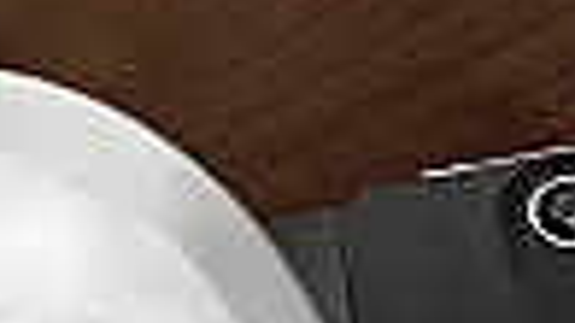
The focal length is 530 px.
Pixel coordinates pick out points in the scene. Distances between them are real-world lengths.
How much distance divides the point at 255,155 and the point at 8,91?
0.678 m

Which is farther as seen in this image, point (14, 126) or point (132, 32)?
point (132, 32)

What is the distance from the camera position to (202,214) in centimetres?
13.2

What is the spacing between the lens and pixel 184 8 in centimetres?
89.6

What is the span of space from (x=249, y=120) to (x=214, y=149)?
0.282 ft

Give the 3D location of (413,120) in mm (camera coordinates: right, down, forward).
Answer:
(131, -43, 598)

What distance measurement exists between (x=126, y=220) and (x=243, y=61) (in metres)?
0.725

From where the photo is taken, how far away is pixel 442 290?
0.445 metres

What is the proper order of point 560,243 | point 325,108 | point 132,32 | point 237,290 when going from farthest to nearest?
1. point 132,32
2. point 325,108
3. point 560,243
4. point 237,290

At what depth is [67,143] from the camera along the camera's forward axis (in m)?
0.136

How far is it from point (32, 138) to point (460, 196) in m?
0.394

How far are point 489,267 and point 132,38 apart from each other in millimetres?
702

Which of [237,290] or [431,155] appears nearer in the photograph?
[237,290]

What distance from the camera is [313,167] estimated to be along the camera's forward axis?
704 mm

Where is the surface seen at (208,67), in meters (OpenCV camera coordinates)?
(-0.131, -0.154, 0.869)

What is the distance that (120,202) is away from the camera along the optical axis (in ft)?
0.464

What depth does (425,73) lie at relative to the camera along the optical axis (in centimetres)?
63.6

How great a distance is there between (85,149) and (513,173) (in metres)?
0.395

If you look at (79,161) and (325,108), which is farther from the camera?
(325,108)

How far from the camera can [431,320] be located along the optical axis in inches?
17.36

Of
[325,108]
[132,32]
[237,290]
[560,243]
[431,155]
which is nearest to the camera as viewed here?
[237,290]

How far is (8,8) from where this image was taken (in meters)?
1.016

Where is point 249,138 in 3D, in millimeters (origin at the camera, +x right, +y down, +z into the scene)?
(-60, -36, 819)
